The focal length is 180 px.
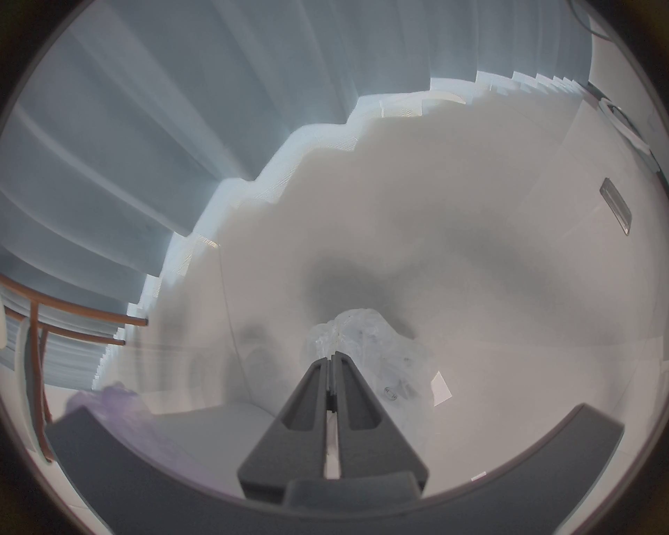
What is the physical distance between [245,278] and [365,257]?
0.685ft

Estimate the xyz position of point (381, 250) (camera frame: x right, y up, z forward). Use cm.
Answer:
(6.1, 2.2, 23.1)

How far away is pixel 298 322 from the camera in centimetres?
23.7

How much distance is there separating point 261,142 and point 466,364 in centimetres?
46.8

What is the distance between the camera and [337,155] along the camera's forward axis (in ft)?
1.04

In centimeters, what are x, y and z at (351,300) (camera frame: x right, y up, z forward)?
(2.1, -4.1, 22.3)

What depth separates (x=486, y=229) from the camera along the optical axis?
0.19m

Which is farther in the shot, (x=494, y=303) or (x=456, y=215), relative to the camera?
(x=456, y=215)

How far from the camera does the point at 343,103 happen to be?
0.26 metres

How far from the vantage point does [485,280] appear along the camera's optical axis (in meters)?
0.17

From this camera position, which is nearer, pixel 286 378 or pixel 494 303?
pixel 494 303

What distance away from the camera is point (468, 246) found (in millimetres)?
193

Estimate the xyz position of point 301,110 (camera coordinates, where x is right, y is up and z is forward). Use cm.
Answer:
(-6.7, 31.9, 29.0)

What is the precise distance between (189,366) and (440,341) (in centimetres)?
45.1

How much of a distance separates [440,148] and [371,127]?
15.3 centimetres

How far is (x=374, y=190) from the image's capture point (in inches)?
10.34

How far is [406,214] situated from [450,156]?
144 millimetres

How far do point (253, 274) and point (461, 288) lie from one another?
30.6 centimetres

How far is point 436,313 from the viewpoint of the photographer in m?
0.18

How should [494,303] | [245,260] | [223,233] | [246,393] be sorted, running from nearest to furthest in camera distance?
[494,303] < [246,393] < [245,260] < [223,233]

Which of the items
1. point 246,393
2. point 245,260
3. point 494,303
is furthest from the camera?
point 245,260

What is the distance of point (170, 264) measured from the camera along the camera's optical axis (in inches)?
15.25

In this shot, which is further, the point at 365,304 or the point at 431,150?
the point at 431,150
